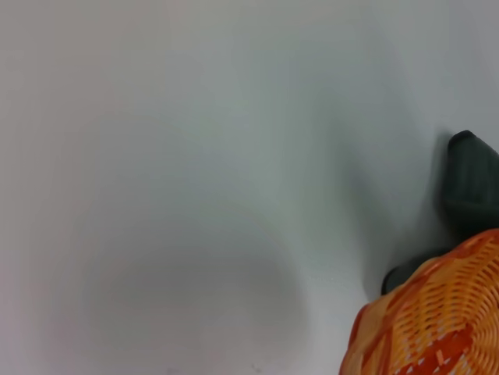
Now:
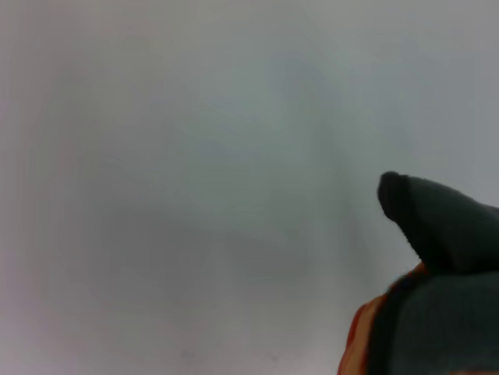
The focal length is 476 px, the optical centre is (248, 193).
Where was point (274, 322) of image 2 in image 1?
[259, 333]
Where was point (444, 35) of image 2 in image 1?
[414, 51]
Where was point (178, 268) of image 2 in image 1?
[164, 285]
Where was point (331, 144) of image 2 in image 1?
[308, 161]
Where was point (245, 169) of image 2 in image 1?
[226, 188]
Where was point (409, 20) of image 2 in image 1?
[380, 38]
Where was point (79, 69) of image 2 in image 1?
[64, 101]
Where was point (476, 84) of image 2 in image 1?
[448, 96]
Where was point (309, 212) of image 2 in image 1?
[289, 227]
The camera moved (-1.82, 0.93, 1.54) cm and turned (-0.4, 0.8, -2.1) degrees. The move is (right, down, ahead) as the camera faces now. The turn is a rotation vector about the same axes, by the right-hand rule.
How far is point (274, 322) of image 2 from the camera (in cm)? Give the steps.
Match in image 1: (259, 333)
Lens distortion: small
Corrected for the turn = (259, 333) rotated by (0.4, -0.8, 2.1) degrees = (247, 330)
Disparity in x = 247 - 274 = -27 px
Pixels from centre = 247 - 248 = -1 px
Depth = (focal length · move right - pixels from centre · move ahead) / disparity = (476 · (-1.82) - (-1) · 1.54) / (-27) = (-866.32 - (-1.54)) / (-27) = -864.78 / (-27) = 32.0 cm
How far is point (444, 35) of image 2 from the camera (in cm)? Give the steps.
Match in image 1: (414, 51)
Lens distortion: small
Corrected for the turn = (414, 51) rotated by (0.4, -0.8, 2.1) degrees = (412, 54)
Disparity in x = 412 - 444 = -32 px
Pixels from centre = 412 - 248 = 164 px
Depth = (focal length · move right - pixels from centre · move ahead) / disparity = (476 · (-1.82) - 164 · 1.54) / (-32) = (-866.32 - 252.56) / (-32) = -1118.88 / (-32) = 35.0 cm
